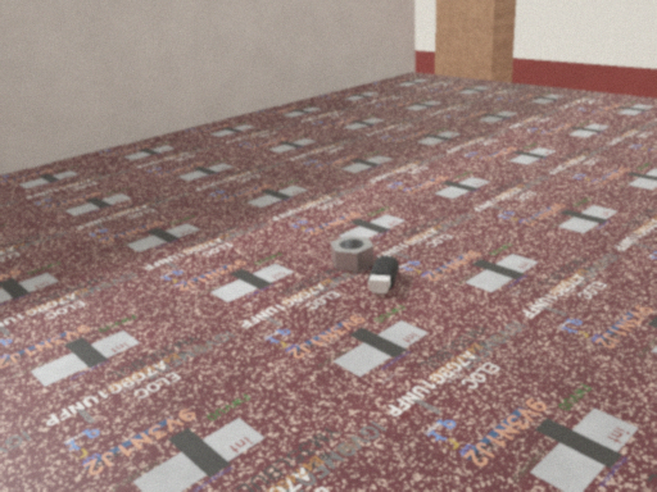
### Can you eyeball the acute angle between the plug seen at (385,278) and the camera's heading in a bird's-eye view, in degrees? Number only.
16

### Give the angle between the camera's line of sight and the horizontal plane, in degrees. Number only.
25

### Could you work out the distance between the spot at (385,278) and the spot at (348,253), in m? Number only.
0.06

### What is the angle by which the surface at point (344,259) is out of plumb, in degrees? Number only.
1

